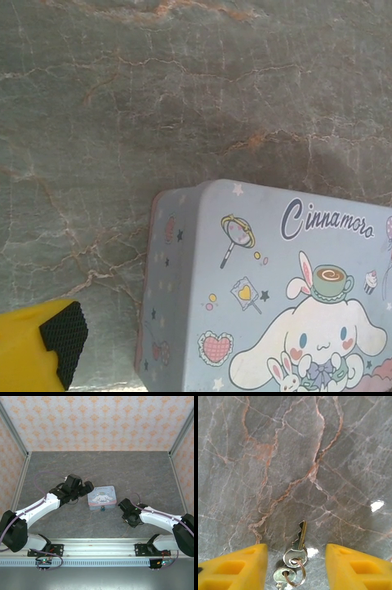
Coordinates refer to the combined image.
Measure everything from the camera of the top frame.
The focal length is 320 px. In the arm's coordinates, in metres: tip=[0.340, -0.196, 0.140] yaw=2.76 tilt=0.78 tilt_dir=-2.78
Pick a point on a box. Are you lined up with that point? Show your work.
Box: at (283, 294)
Where the gripper would land if lowered vertically: (122, 261)
Offset right in the picture ≈ 0.064 m
Offset up in the picture ≈ -0.014 m
Picture right, in the arm's axes = (cos(yaw), sin(yaw)) = (cos(2.76), sin(2.76)) = (-0.928, 0.372)
Picture up, in the arm's axes = (-sin(yaw), cos(yaw)) = (-0.372, -0.928)
Move = offset right * picture right + offset up * picture up = 0.064 * (-0.928, 0.372) + (-0.014) * (-0.372, -0.928) = (-0.054, 0.037) m
Target = tip + move = (0.340, -0.196) + (-0.054, 0.037) = (0.286, -0.159) m
Distance to move = sqrt((-0.054)^2 + 0.037^2) = 0.065 m
Lined up (within 0.02 m)? 0.065 >= 0.02, so no
